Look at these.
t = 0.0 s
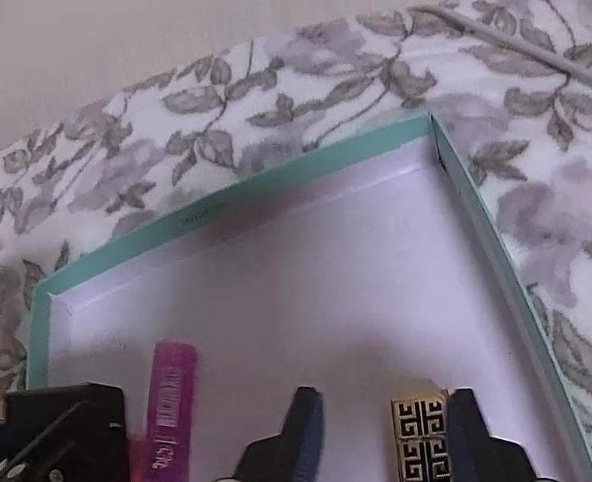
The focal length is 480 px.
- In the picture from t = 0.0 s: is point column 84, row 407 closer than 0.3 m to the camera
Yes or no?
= Yes.
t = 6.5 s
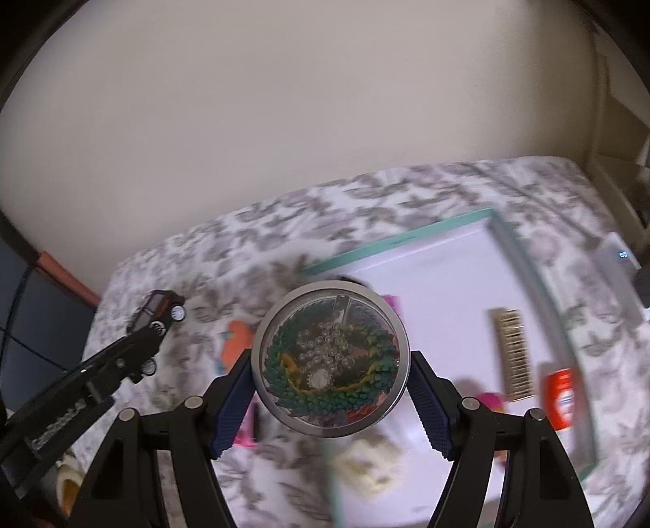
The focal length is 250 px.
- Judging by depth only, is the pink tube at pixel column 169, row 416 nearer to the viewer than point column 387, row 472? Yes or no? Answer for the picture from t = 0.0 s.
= No.
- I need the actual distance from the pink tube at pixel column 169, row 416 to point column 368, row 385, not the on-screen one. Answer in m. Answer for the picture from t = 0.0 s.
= 0.088
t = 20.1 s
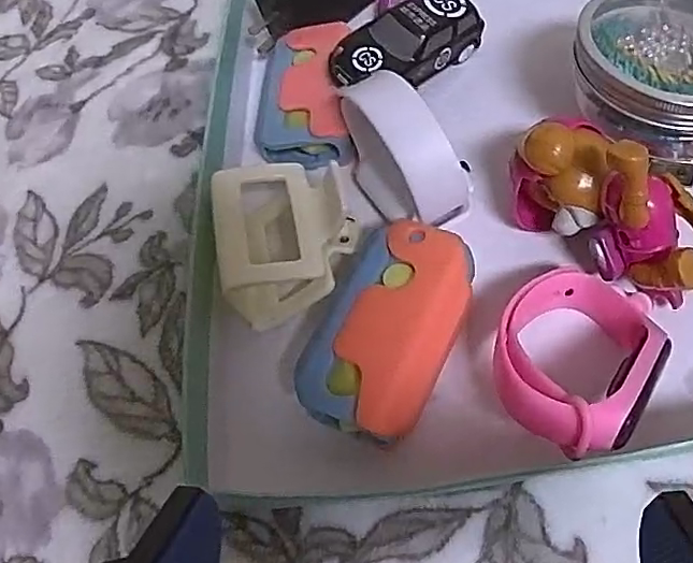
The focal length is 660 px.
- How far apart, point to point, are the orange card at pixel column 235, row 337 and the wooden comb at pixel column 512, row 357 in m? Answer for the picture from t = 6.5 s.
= 0.283
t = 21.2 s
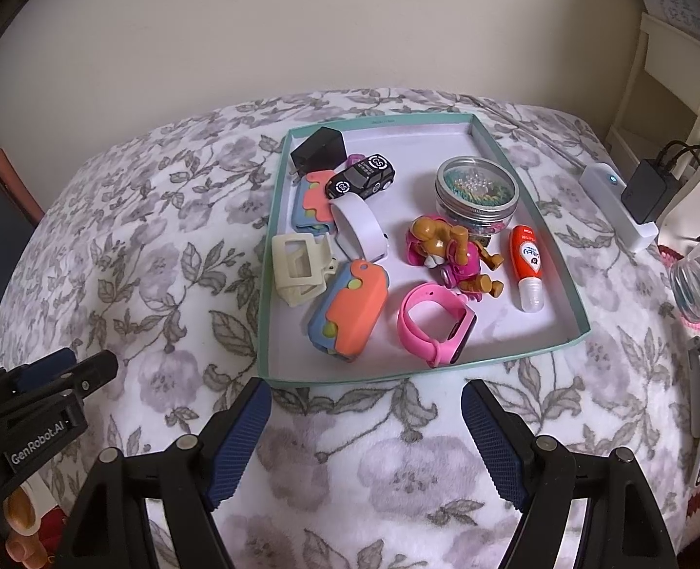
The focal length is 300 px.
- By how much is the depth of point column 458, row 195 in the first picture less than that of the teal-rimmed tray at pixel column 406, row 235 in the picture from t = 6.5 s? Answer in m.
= 0.045
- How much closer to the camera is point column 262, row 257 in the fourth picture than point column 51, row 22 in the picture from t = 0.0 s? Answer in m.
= 0.064
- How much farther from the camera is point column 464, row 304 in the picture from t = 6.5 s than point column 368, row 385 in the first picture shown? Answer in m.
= 0.038
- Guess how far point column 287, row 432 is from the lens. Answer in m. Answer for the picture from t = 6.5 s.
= 0.215
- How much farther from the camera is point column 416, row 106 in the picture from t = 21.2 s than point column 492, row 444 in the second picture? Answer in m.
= 0.332
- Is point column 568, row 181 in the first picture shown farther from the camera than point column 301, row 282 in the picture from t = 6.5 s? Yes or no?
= No.
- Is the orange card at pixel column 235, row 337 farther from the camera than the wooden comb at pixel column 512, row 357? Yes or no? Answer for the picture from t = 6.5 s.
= Yes.
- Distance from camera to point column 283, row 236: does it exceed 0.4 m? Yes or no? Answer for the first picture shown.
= No.
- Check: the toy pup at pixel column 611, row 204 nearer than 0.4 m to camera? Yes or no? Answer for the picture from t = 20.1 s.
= Yes.
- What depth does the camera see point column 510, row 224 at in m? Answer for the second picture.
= 0.236
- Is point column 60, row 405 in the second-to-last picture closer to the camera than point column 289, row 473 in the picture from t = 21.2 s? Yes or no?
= No.
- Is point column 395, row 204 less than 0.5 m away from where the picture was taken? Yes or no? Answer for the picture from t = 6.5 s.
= Yes.
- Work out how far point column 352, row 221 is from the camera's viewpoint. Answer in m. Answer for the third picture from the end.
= 0.323
